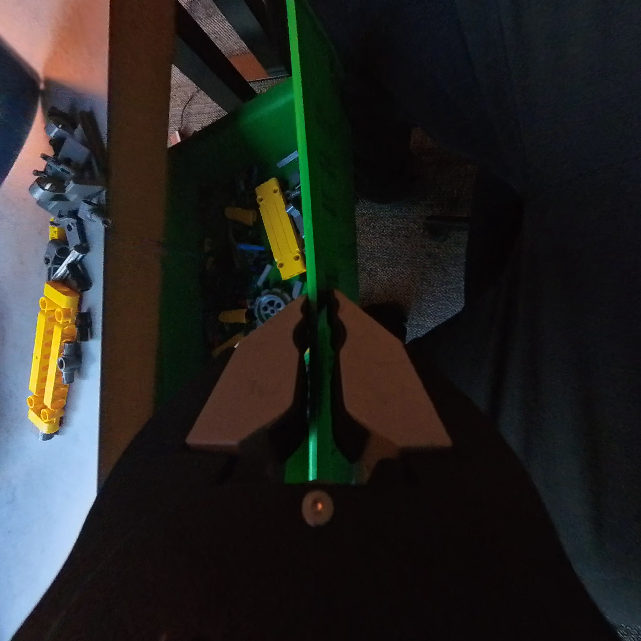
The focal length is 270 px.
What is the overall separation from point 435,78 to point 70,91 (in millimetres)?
218

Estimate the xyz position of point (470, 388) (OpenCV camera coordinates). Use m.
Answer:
(0.111, 0.050, 0.199)

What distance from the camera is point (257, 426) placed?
0.223 feet

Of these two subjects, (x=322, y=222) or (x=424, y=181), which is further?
(x=424, y=181)

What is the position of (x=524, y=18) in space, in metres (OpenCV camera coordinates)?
(0.105, -0.155, 0.138)

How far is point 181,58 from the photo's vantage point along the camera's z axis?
529mm

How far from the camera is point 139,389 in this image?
0.168 m

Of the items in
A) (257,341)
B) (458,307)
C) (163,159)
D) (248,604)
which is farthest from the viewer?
(458,307)

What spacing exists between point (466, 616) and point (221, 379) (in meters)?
0.071

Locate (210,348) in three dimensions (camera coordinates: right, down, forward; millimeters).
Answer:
(-98, 25, 240)

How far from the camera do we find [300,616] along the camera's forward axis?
1.52 inches

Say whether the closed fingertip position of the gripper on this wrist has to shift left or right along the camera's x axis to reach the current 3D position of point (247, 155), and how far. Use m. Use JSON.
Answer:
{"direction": "left", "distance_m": 0.058}

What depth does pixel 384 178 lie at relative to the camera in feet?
1.881

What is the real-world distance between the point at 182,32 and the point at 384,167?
0.435 metres

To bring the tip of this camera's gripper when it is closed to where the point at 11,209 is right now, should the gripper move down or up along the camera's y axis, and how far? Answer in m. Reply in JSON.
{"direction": "up", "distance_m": 0.055}

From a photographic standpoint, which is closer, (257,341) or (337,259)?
(257,341)

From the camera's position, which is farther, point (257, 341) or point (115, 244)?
point (115, 244)

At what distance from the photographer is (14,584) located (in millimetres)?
209

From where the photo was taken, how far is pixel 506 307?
18.5cm

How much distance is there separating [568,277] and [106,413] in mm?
277

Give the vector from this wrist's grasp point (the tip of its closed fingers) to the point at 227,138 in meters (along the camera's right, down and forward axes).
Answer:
(-0.070, -0.124, 0.052)

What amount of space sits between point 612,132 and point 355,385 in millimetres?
185

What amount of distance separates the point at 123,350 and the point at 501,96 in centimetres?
27.2

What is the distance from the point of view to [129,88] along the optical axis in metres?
0.135

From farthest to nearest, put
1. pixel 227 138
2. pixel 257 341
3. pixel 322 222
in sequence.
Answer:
pixel 227 138
pixel 322 222
pixel 257 341

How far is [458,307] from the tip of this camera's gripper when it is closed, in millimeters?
636

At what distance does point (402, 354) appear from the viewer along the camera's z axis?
9.2 centimetres
